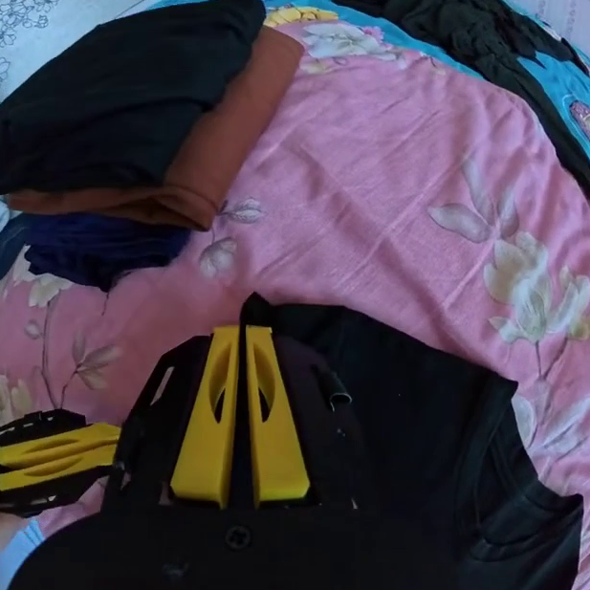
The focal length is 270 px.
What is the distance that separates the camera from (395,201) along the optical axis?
22.6 centimetres

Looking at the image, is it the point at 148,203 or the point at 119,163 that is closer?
the point at 119,163

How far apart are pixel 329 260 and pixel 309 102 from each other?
192 millimetres

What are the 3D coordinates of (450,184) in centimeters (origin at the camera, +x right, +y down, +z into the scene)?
(15.1, -10.6, 22.7)

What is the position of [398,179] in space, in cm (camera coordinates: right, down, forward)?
(9.8, -10.6, 23.1)

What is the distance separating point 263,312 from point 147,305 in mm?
121

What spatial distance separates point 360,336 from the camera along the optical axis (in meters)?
0.20

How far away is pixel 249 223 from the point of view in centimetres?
24.3

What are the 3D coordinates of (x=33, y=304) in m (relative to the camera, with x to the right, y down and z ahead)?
(-0.351, 0.002, 0.248)

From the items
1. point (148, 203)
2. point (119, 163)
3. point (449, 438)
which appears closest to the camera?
point (119, 163)

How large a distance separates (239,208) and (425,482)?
0.929ft

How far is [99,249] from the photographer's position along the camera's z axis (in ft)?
0.83

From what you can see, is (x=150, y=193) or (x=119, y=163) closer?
(x=119, y=163)

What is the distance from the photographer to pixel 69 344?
228mm

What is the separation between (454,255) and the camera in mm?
209

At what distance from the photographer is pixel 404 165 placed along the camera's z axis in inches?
9.28

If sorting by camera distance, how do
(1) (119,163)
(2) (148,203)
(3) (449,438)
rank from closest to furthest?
(1) (119,163) < (3) (449,438) < (2) (148,203)

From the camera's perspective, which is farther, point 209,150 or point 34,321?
point 34,321

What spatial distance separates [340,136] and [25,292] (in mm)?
458

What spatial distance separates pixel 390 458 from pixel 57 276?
41.8cm

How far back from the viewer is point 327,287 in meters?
0.22

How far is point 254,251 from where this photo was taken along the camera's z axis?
234 mm

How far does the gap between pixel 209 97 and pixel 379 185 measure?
16.0 cm
